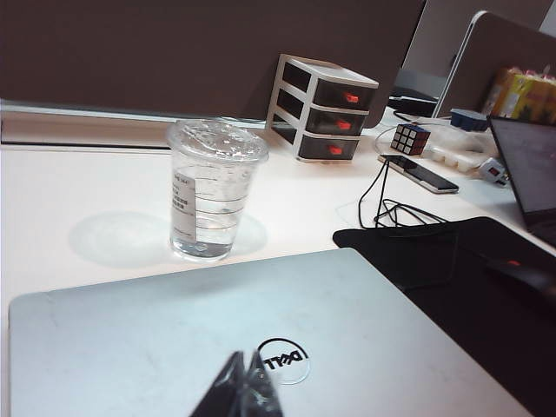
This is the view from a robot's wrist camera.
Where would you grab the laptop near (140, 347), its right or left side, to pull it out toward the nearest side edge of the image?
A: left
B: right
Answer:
A: left
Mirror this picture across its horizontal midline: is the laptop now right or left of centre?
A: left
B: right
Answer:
A: left
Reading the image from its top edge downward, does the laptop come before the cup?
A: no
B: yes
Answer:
A: no
